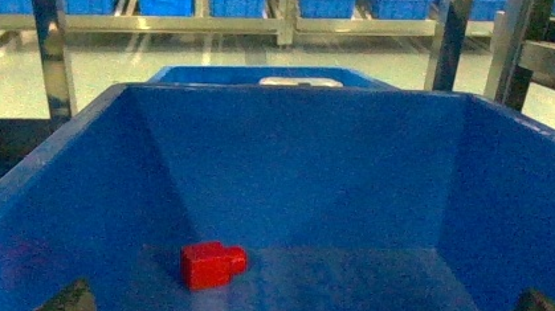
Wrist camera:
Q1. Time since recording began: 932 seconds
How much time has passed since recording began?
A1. 932 seconds have passed since recording began.

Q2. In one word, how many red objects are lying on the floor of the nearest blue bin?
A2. One

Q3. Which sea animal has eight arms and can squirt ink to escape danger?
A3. The octopus has eight arms and can squirt ink.

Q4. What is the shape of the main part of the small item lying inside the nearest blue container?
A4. Its main part is roughly a cube, like a little block.

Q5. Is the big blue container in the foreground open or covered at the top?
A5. It is open at the top.

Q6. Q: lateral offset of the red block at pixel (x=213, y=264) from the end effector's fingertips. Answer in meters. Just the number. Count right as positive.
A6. -0.050

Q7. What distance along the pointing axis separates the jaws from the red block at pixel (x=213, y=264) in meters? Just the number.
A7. 0.297

